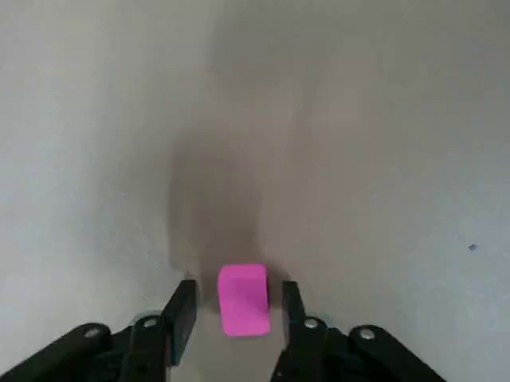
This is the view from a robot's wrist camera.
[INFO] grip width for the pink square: 0.023 metres
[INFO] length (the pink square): 0.035 metres
